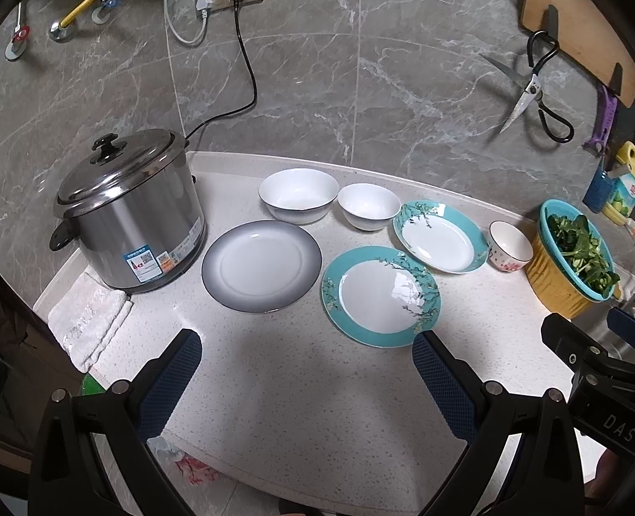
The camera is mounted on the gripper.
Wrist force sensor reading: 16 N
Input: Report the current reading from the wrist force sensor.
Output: The wrist force sensor reads 16 N.
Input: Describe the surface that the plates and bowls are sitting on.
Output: A white speckled countertop
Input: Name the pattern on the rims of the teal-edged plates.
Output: Flowers and leafy branches
Input: Verify: the rice cooker at (133, 213) has smaller depth from the camera than the surface at (277, 479). Return JSON.
Output: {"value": false}
Input: camera to the surface at (449, 445) distance pls
Use cm. No need to be exact. Return JSON.
Output: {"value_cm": 21}
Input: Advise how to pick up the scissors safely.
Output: Grasp them by the black handles and keep clear of the blades.
